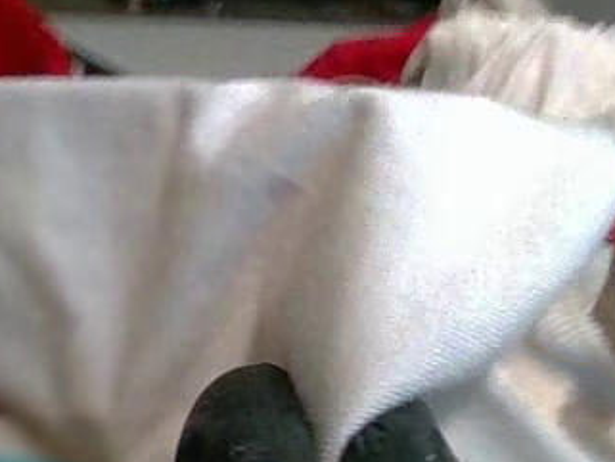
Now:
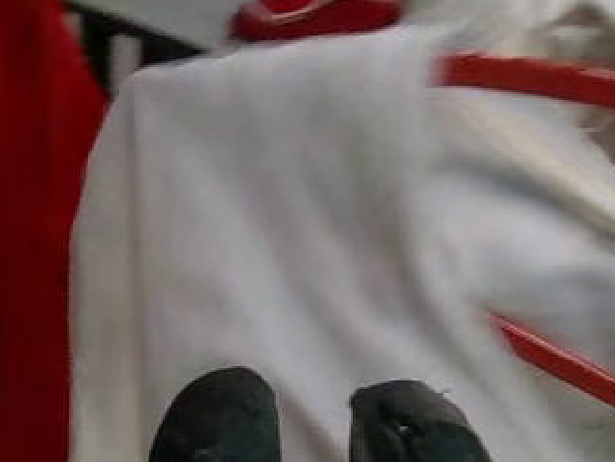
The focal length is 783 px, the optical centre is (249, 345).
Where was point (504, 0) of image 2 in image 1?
hidden
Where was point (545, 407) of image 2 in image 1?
out of view
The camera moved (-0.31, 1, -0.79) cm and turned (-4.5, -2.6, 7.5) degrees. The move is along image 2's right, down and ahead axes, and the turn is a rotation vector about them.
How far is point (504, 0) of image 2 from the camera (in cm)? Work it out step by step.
Match in image 1: hidden, so can't triangulate
Depth ≈ 43.3 cm
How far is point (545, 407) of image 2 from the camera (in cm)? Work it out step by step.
Match in image 1: out of view, so can't triangulate
Depth ≈ 15.2 cm
